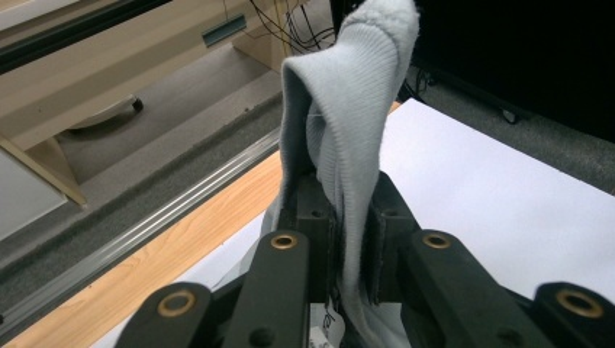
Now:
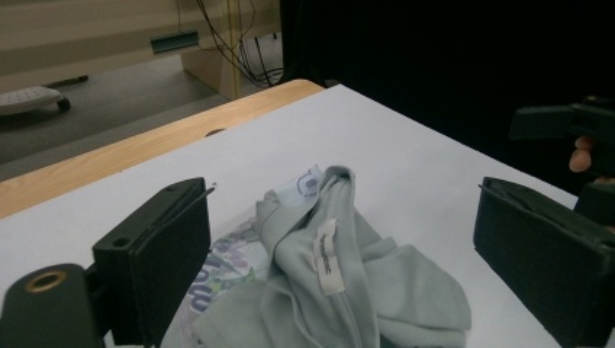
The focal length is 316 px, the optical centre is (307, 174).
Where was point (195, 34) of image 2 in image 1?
[241, 18]
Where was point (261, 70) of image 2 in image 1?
[310, 35]
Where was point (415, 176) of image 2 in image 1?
[509, 225]
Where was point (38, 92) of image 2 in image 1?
[117, 98]
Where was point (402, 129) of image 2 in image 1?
[489, 158]
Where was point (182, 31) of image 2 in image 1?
[229, 18]
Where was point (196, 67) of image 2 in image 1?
[245, 44]
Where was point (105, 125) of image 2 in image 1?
[175, 120]
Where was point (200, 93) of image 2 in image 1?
[254, 72]
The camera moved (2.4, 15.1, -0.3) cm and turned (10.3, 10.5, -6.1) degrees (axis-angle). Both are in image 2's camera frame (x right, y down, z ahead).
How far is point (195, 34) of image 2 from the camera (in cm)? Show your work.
Same point in image 1: (241, 18)
Lens distortion: small
Without the rotation = (241, 18) rotated by (-10.3, -10.5, 6.1) degrees = (199, 69)
Disparity in y = 69 - 34 = 35 px
Pixels from centre = 69 - 174 = -105 px
Depth = (focal length * move down - pixels from centre * move ahead) / disparity = (316 * 15.1 - (-105) * (-0.3)) / 35 = (4771.6 - 31.5) / 35 = 4740.1 / 35 = 135.4 cm
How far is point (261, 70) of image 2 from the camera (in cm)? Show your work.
Same point in image 1: (310, 35)
Lens distortion: small
Without the rotation = (310, 35) rotated by (-10.3, -10.5, 6.1) degrees = (264, 95)
Disparity in y = 95 - 70 = 25 px
Pixels from centre = 95 - 174 = -79 px
Depth = (focal length * move down - pixels from centre * move ahead) / disparity = (316 * 15.1 - (-79) * (-0.3)) / 25 = (4771.6 - 23.7) / 25 = 4747.9 / 25 = 189.9 cm
